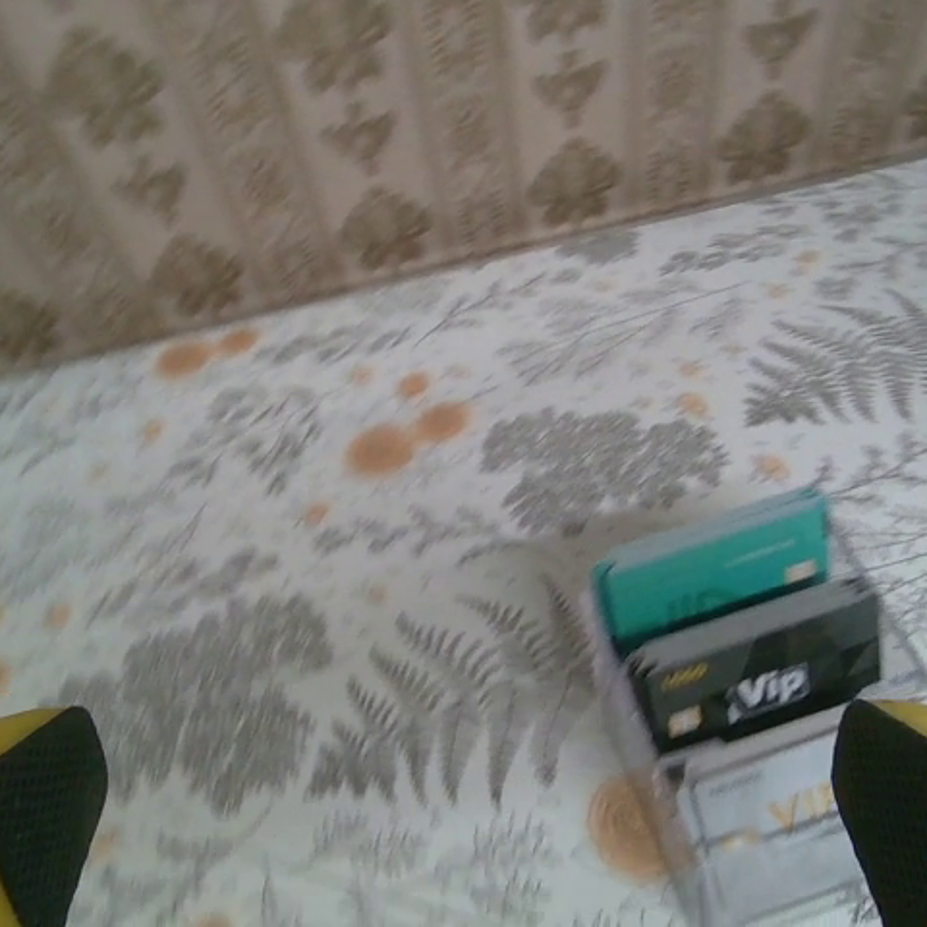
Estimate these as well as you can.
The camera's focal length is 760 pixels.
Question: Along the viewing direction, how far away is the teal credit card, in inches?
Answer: About 10.8 inches

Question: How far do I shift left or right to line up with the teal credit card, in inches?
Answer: Right 3.1 inches

